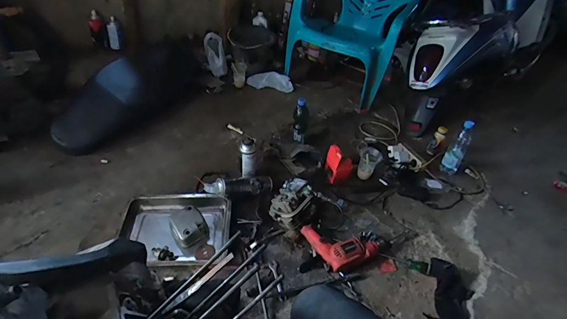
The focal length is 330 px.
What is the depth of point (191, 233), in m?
1.014
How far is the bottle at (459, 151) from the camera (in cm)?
131.5
